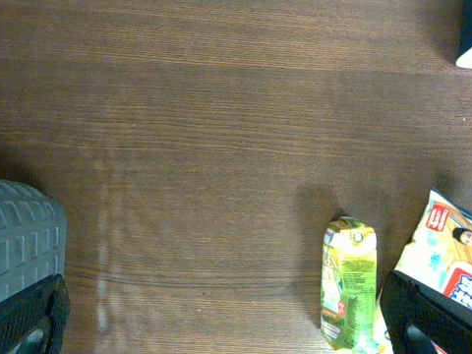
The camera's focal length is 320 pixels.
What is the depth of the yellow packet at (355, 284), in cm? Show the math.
Actual span ~ 5.9 cm
Opposite edges: (322, 284), (375, 285)
Apparent span = sqrt((375 - 322)**2 + (285 - 284)**2) = 53 px
Distance from the camera = focal length * actual span / apparent span = 320 * 5.9 / 53 = 35.6 cm
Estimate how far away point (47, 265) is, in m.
0.330
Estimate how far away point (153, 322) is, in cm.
38.2
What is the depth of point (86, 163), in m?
0.387
